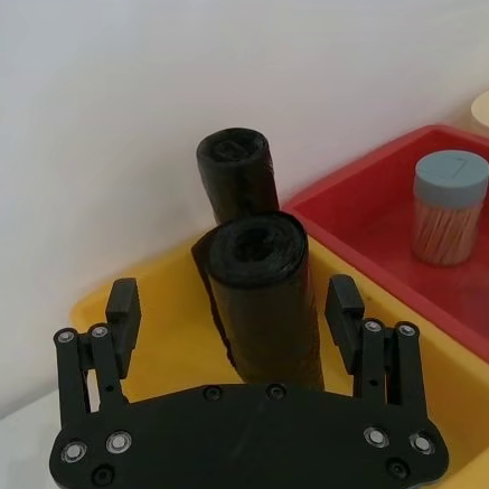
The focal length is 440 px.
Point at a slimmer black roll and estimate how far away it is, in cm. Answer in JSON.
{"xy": [238, 175], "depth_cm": 25.1}
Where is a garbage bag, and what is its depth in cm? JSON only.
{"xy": [256, 301], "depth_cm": 17.5}
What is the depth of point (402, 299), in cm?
26.1
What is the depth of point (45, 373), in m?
0.352
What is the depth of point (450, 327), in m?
0.237
